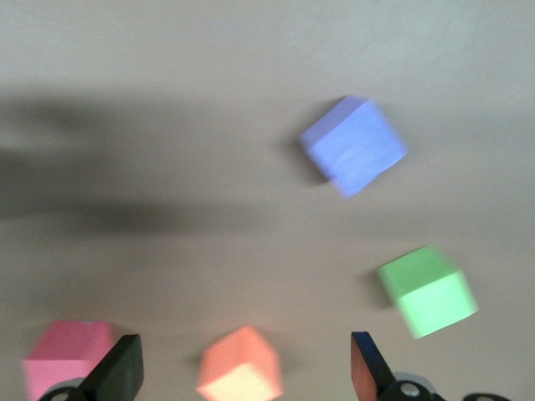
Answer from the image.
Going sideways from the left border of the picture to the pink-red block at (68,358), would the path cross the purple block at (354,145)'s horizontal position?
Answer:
no
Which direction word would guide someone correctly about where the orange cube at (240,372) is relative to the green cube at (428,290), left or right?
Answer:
left
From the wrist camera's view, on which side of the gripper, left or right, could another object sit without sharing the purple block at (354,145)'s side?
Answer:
left
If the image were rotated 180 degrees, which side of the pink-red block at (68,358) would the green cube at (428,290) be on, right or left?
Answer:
left
